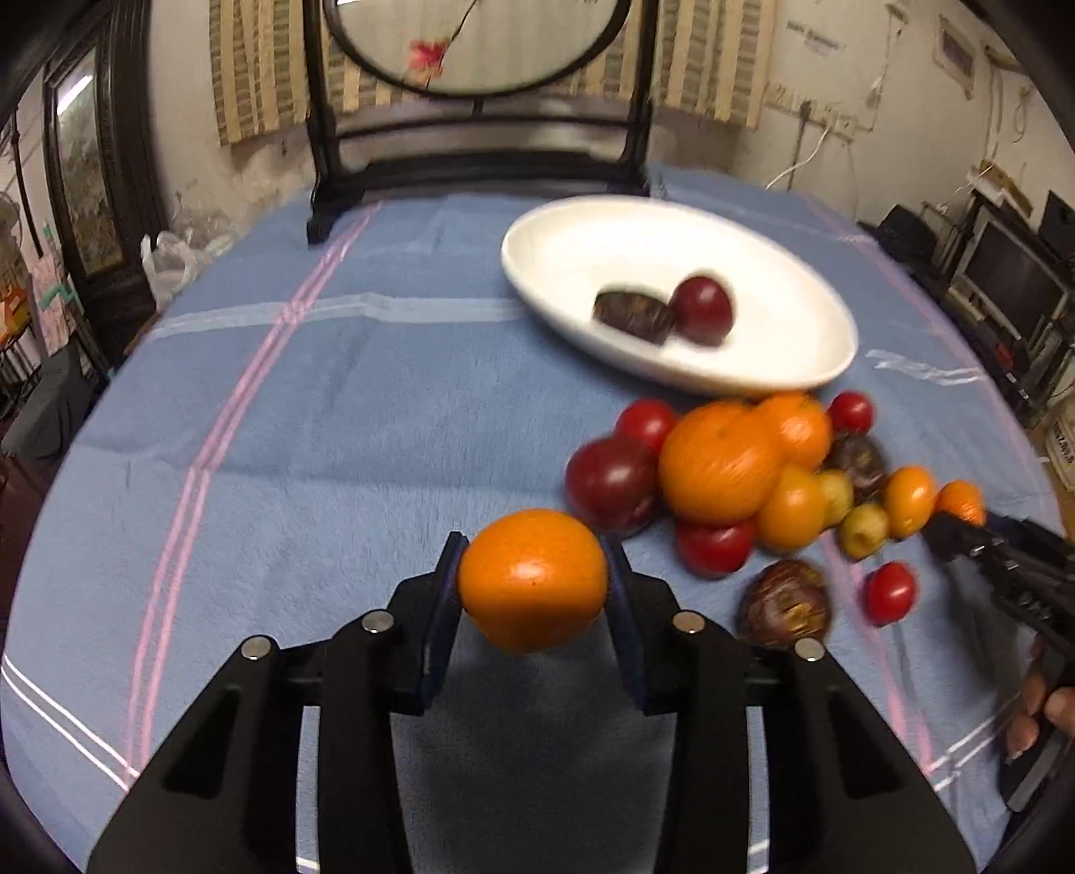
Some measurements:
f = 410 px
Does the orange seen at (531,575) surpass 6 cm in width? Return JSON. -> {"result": false}
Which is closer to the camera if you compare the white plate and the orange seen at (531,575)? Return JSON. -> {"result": "orange"}
